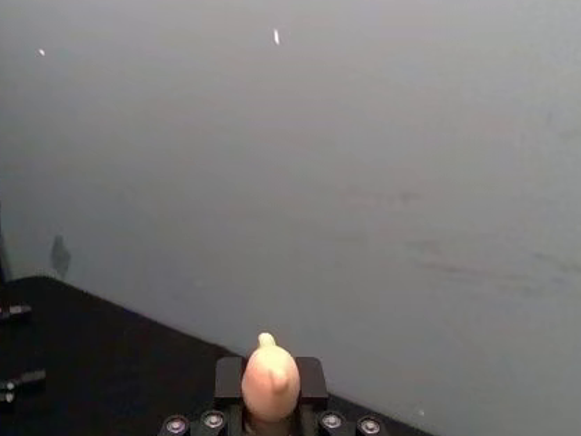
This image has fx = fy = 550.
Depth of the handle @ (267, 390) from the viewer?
14.3 centimetres or so.

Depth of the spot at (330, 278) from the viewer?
55.0 centimetres or so.

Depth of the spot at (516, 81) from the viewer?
40.0 centimetres or so.

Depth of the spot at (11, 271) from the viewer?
101.8 centimetres or so.

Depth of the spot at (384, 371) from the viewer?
54.1 centimetres or so.

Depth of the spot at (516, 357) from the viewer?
45.8 centimetres or so.

